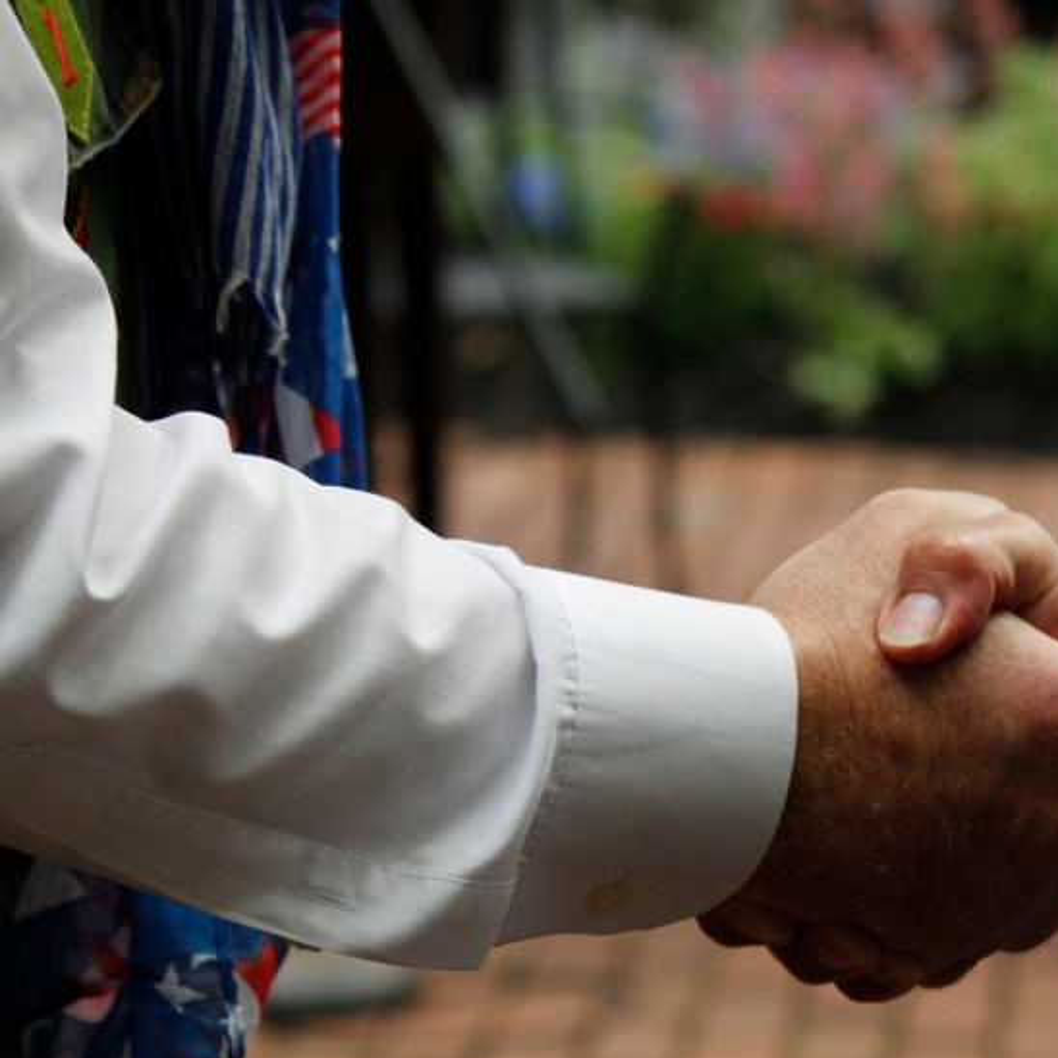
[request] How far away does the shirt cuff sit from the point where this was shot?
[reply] ~826 millimetres.
